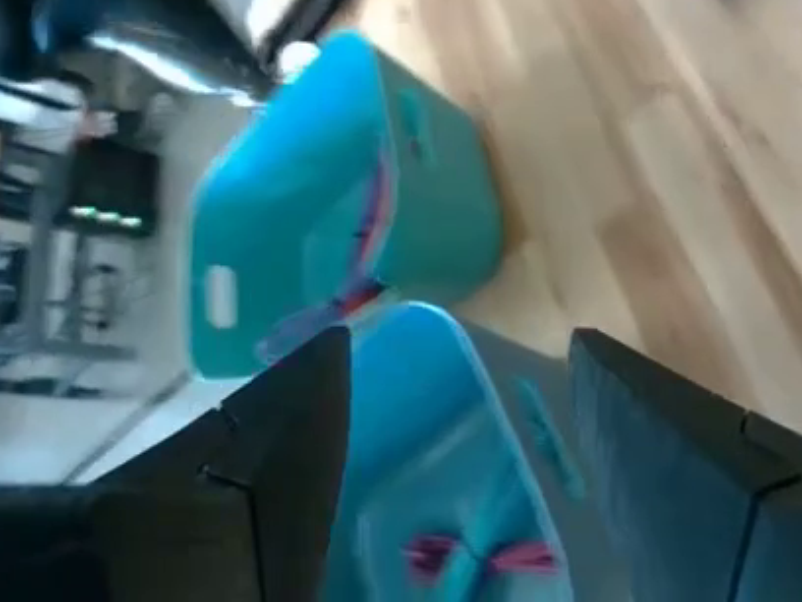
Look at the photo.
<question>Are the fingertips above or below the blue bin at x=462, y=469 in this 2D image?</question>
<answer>above</answer>
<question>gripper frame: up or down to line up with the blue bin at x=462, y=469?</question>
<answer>down</answer>
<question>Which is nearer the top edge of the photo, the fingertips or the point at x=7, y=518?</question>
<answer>the fingertips</answer>
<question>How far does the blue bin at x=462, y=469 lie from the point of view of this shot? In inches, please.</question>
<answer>16.8 inches</answer>
